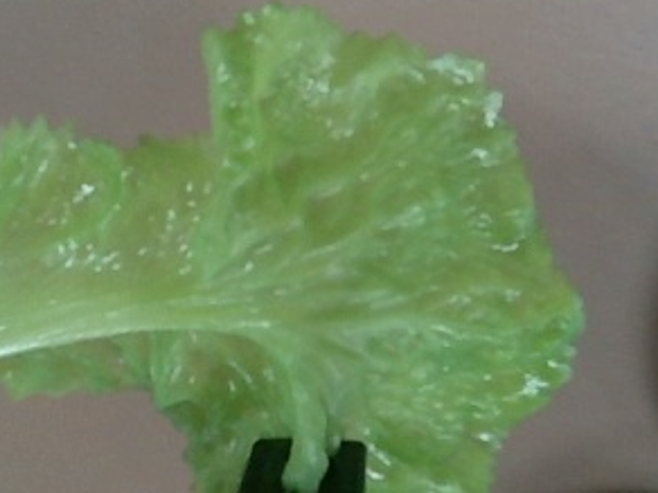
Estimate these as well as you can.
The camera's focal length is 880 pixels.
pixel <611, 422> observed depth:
363 millimetres
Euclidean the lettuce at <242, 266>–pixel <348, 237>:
17 millimetres
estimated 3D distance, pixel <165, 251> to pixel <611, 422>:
274 millimetres
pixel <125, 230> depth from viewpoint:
142 millimetres
